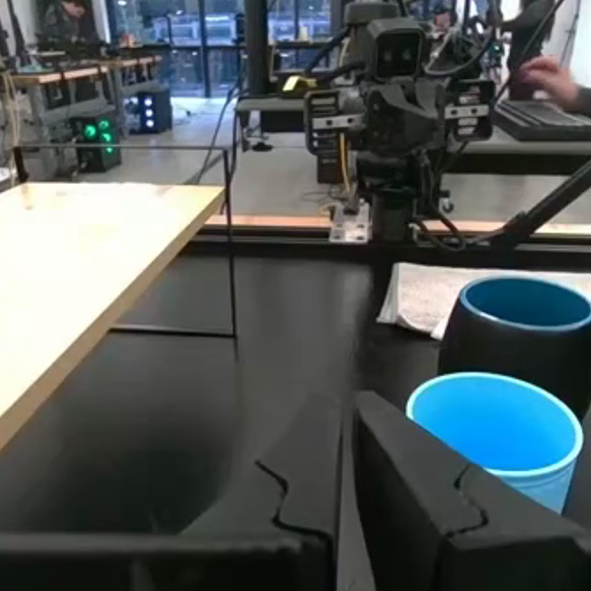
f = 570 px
<question>If the gripper's shell got scuffed by the light-blue mug near (494, 415), which side, left or right in the camera's view, would the scuff least likely be on?</question>
<answer>Left</answer>
<question>If an object at the centre and the light-blue mug near (494, 415) were listed from right to left, would the light-blue mug near (494, 415) be listed before or after the centre object?</question>
<answer>Before</answer>
